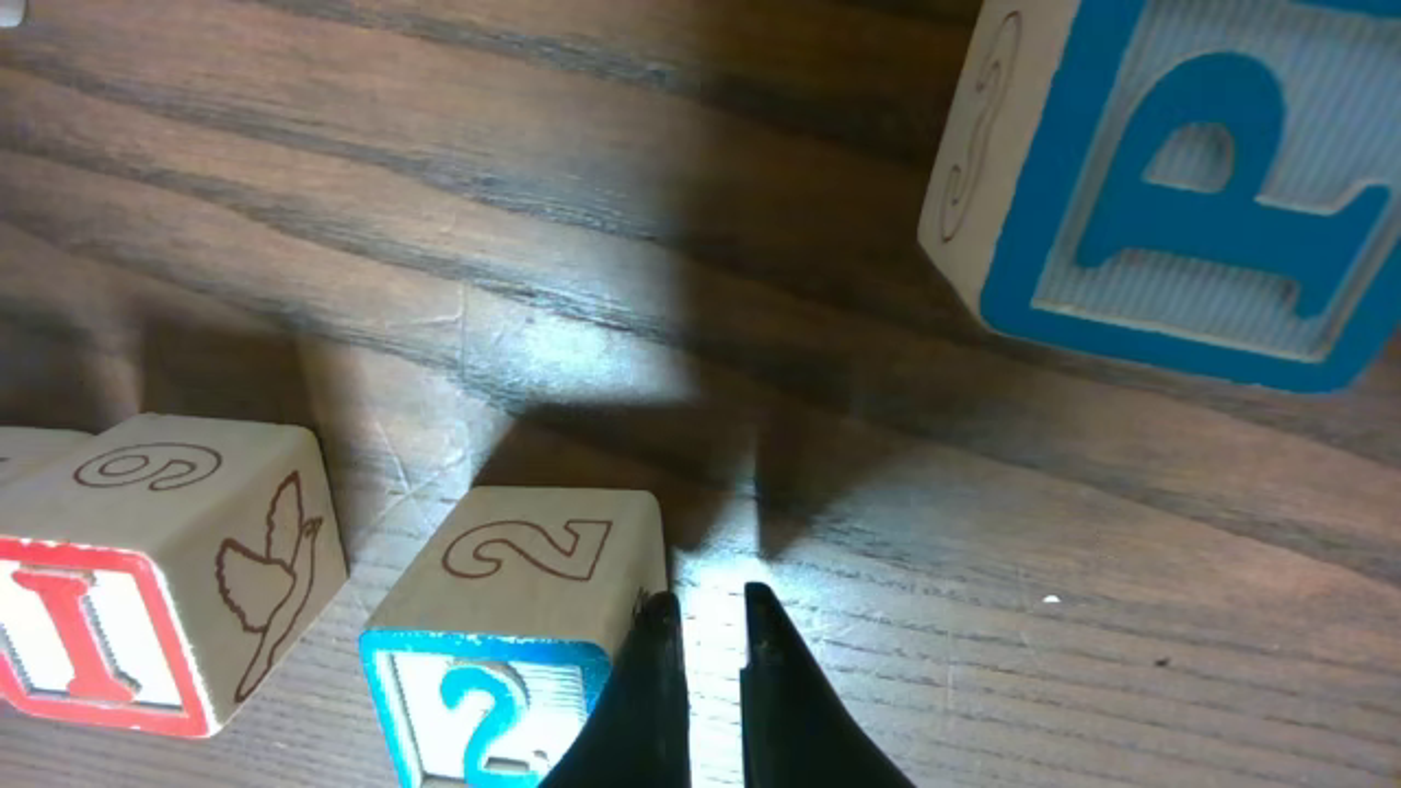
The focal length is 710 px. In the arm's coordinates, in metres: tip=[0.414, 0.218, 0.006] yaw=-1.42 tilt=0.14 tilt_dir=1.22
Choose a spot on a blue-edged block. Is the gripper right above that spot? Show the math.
Blue-edged block: at (498, 624)
Spot straight below the gripper: (703, 591)
Gap right in the image ≈ -0.020 m
Gap up in the image ≈ 0.014 m, ignoring height (the point only appears below the landing spot because of the viewpoint)
Image right, in the arm's axes = (cos(yaw), sin(yaw)) = (cos(-1.42), sin(-1.42)) = (0.150, -0.989)
Image up, in the arm's axes = (-sin(yaw), cos(yaw)) = (0.989, 0.150)
Move = gap right × image right + gap up × image up = -0.020 × (0.150, -0.989) + 0.014 × (0.989, 0.150) = (0.011, 0.022) m
New position = tip + move = (0.414, 0.218) + (0.011, 0.022) = (0.425, 0.240) m
Distance to move = √(0.011² + 0.022²) = 0.025 m
Lined up (within 0.02 m)? 0.025 ≥ 0.02, so no
